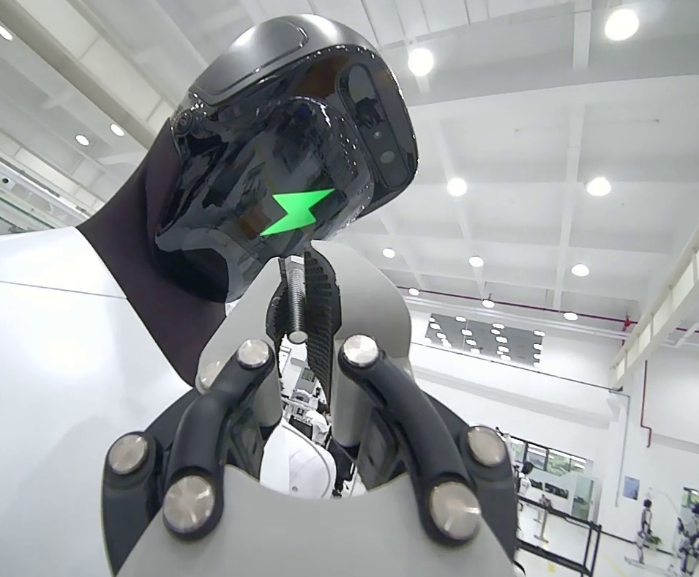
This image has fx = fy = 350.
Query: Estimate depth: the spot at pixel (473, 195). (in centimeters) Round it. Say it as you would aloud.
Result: Five hundred seventy-nine centimetres
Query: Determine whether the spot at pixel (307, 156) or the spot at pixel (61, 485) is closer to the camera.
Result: The spot at pixel (61, 485)
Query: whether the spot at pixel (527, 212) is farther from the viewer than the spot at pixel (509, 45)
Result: Yes
